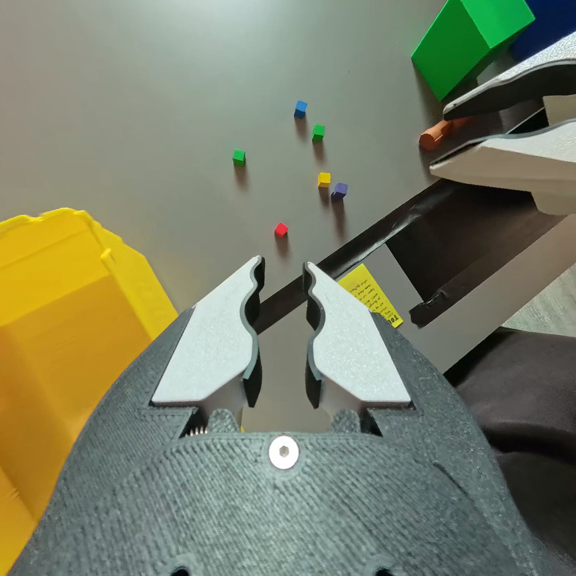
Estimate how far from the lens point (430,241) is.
271mm.
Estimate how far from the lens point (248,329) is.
86mm.
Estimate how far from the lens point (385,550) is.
39mm.
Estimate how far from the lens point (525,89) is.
110mm.
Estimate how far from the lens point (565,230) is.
296mm.
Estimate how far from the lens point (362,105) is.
265mm.
